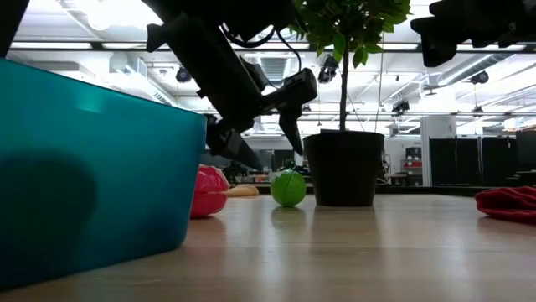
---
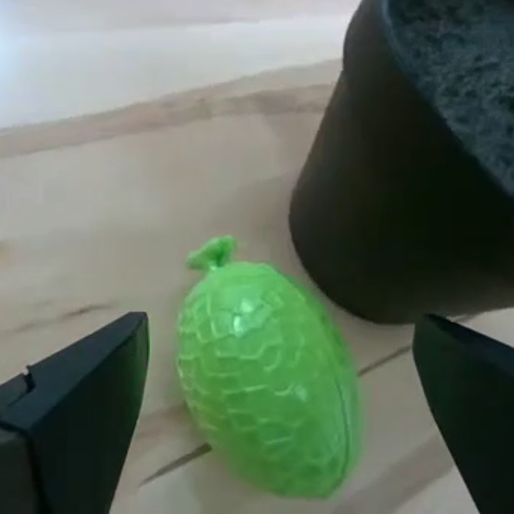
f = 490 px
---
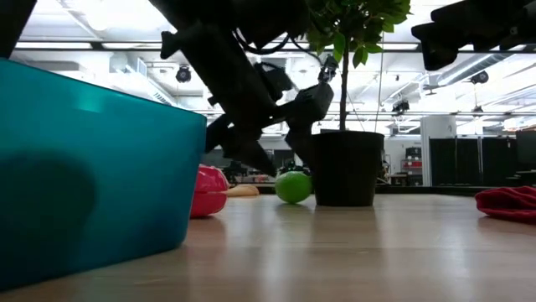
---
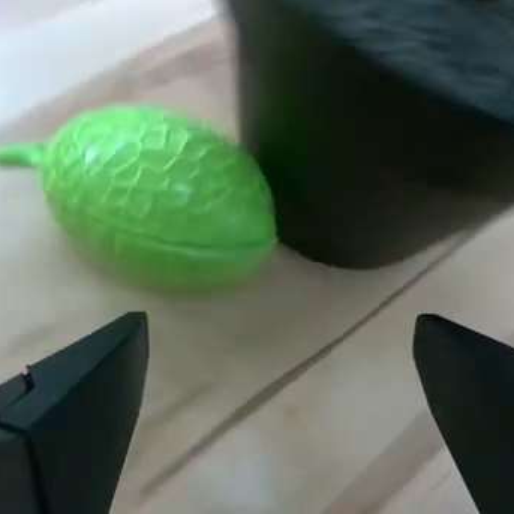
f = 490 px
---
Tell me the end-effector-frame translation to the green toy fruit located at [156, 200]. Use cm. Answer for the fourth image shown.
Left by 3.4 cm, up by 2.1 cm, forward by 4.0 cm
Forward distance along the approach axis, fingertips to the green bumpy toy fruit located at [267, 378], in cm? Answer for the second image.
0.7 cm
